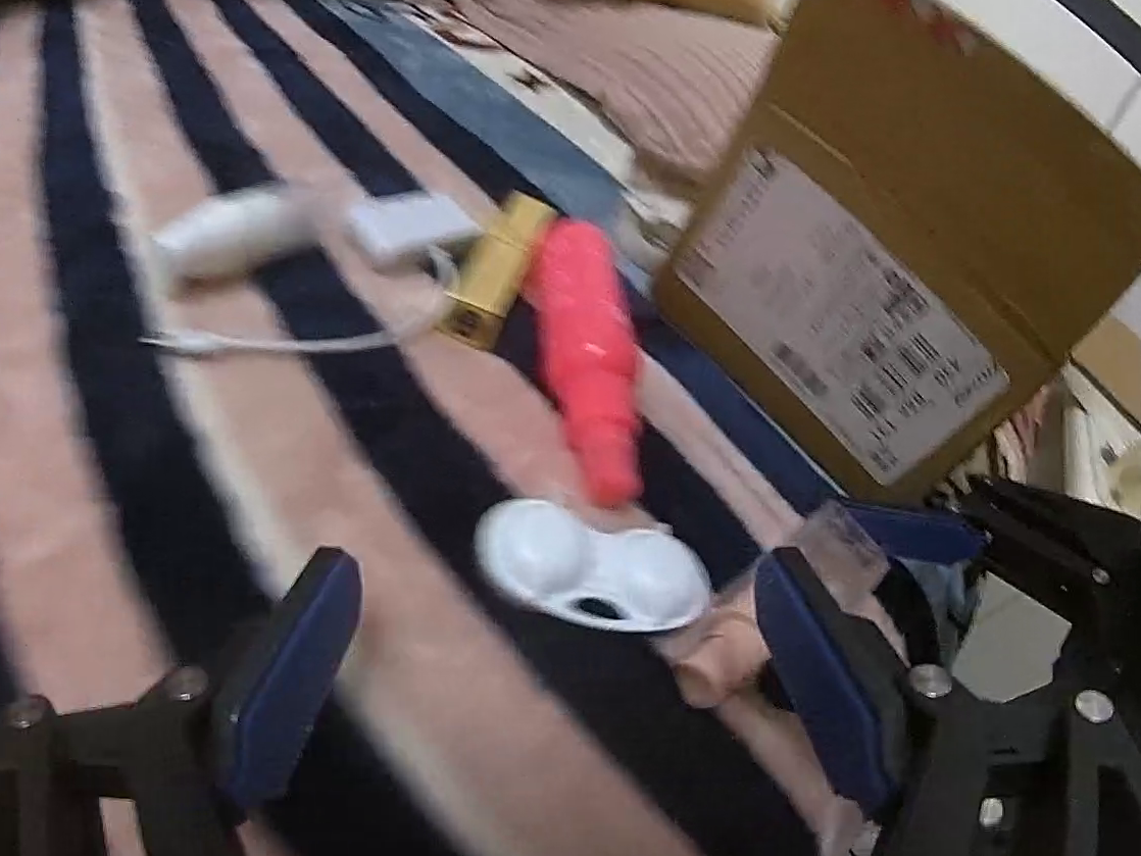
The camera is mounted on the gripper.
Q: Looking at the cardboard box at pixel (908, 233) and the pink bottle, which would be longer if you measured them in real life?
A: The cardboard box.
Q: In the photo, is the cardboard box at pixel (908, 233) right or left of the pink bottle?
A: Right.
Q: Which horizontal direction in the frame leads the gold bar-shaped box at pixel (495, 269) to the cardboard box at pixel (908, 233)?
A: Right.
